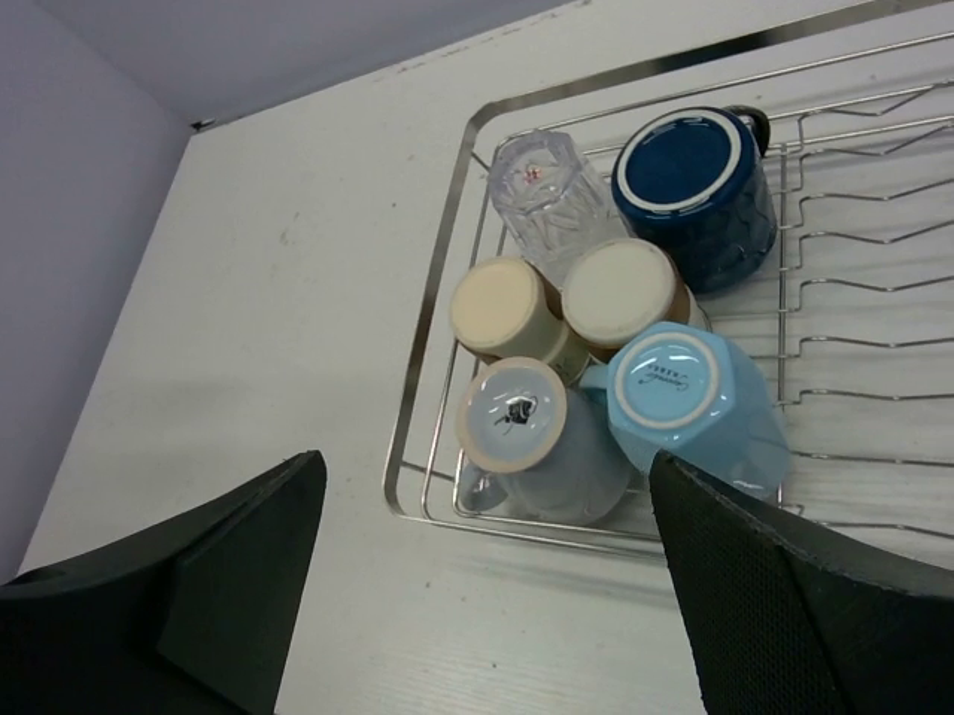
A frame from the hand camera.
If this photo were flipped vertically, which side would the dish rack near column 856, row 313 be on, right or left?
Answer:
Right
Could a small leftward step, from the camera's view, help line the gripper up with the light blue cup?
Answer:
No
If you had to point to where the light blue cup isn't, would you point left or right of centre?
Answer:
Left
